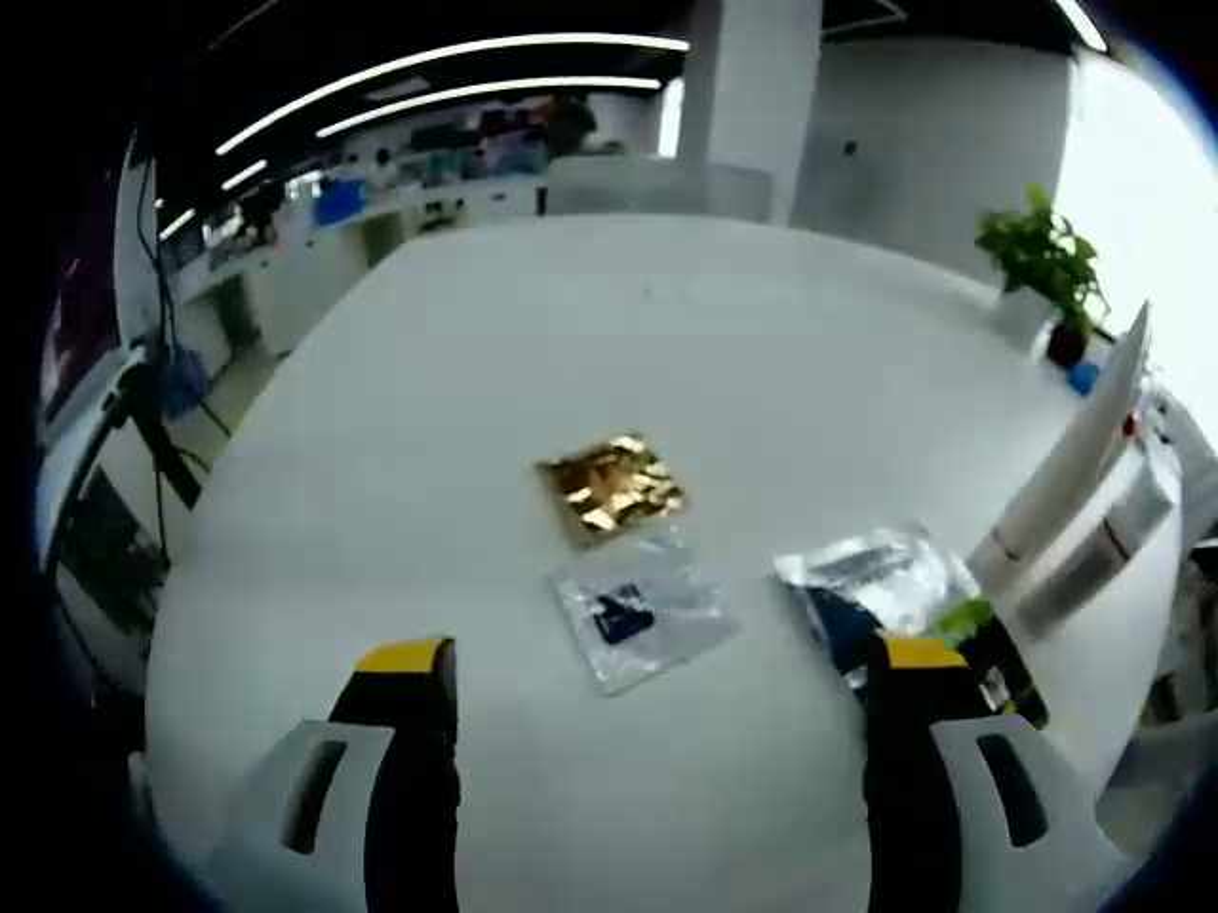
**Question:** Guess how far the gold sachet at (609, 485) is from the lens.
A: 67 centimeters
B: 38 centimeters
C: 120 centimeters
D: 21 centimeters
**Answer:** D

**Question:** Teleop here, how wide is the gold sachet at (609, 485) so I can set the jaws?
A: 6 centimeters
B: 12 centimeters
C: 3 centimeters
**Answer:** A

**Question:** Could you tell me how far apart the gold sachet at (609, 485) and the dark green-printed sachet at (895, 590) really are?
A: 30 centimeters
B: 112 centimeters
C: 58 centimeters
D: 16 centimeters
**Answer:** D

